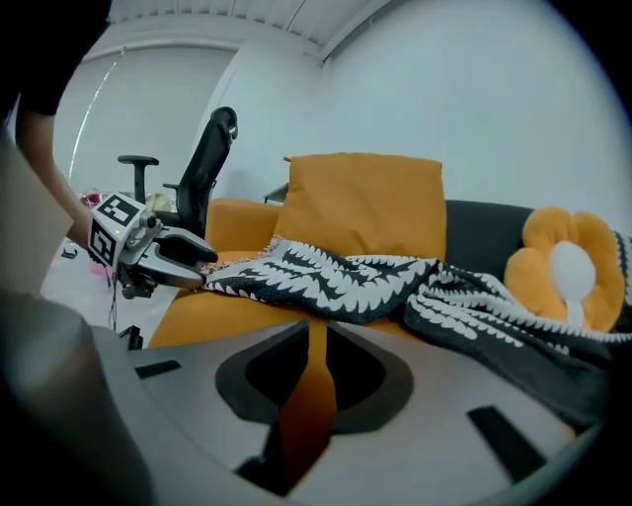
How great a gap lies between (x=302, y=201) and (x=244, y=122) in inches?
53.78

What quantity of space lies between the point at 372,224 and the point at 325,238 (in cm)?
13.3

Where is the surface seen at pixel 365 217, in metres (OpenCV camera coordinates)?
(0.127, -0.089, 0.386)

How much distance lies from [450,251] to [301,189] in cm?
48.6

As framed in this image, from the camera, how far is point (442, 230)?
13.61 inches

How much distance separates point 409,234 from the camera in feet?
1.175

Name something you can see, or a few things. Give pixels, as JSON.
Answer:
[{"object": "flower-shaped pillow", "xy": [569, 261]}]

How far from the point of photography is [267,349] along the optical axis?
0.216 ft

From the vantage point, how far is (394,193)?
0.381 metres

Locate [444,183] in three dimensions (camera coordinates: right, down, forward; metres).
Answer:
(0.470, -0.253, 0.430)

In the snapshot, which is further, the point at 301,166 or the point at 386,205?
the point at 301,166

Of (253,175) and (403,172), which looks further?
(253,175)

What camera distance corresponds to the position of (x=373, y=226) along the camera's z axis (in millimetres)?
379

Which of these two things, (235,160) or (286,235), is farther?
(235,160)

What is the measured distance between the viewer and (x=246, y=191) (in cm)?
118.2

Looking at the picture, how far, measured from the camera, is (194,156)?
50.5 cm

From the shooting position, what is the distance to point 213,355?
5.3cm

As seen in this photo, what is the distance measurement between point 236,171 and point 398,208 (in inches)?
51.21
